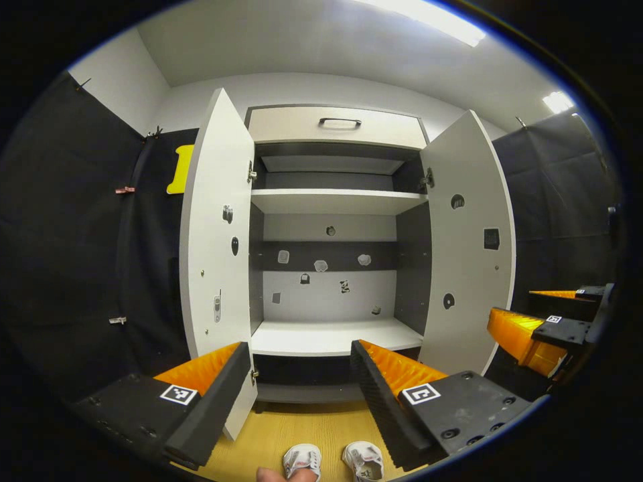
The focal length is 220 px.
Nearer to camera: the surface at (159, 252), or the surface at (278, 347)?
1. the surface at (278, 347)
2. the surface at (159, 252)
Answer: 1.
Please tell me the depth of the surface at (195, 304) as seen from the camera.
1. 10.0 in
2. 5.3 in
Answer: 1.
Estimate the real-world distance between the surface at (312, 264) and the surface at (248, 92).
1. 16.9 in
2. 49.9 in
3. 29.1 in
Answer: 2.
